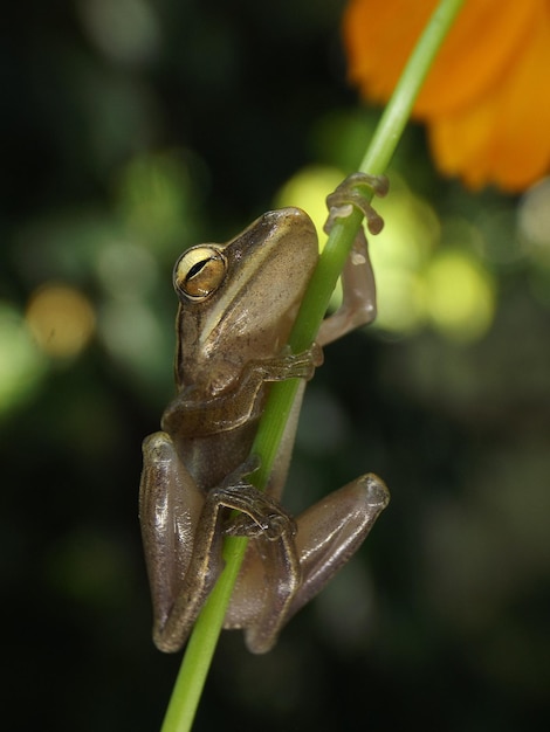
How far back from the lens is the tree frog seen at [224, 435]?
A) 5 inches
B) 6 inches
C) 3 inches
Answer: B
